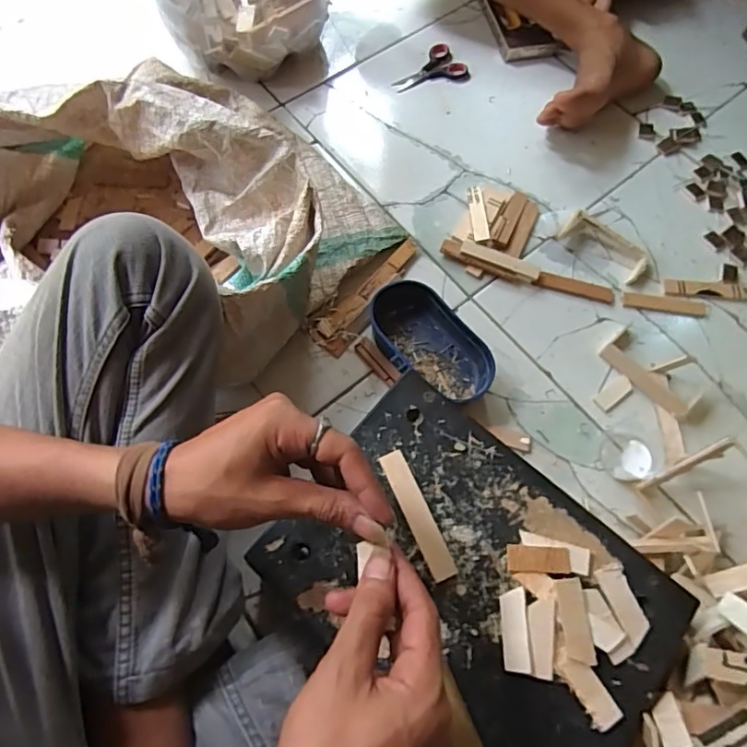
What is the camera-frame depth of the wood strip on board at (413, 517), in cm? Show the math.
Edges: (387, 453), (449, 580)
Physical span parallel to the image plane ≈ 11.1 cm
Apparent span = √((449 − 387)² + (580 − 453)²) = 141 px
Focal length ≈ 540 px
Distance from the camera = focal length × physical span ÷ apparent span = 540 × 11.1 ÷ 141 = 42.5 cm
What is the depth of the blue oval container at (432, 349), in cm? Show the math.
Edges: (378, 290), (481, 398)
Physical span parallel to the image plane ≈ 17.0 cm
Apparent span = √((481 − 378)² + (398 − 290)²) = 149 px
Distance from the camera = focal length × physical span ÷ apparent span = 540 × 17.0 ÷ 149 = 61.6 cm
